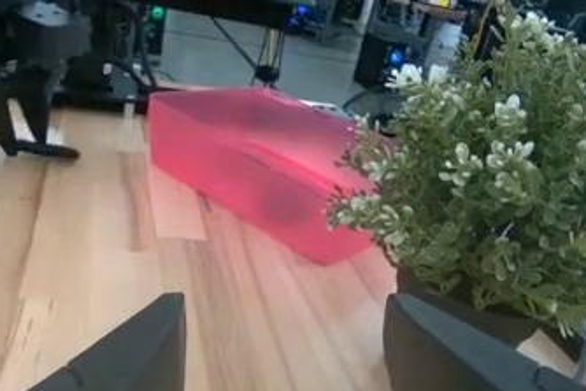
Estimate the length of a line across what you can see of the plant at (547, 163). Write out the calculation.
Physical size ≈ 12.9 cm
Edges: (509, 308), (580, 42)
Size in the image = √((580 − 509)² + (308 − 42)²) = 275 px
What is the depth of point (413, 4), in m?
4.608
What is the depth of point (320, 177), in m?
0.651
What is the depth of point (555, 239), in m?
0.241
